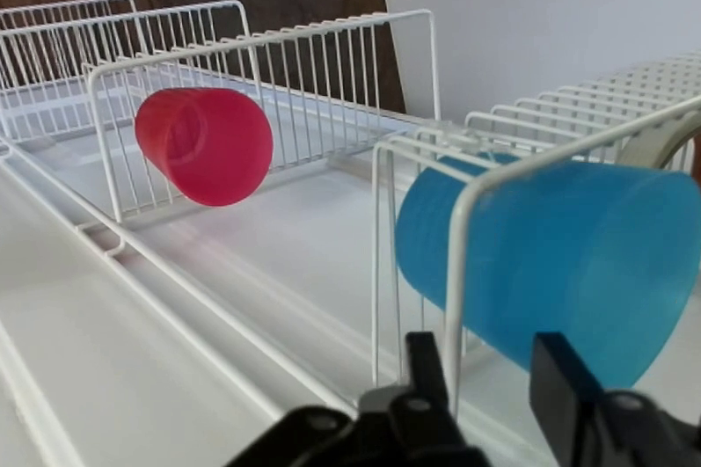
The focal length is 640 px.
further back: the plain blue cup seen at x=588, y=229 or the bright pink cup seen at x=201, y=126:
bright pink cup
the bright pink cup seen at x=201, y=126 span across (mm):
93
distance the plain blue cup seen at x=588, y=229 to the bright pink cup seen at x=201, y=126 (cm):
31
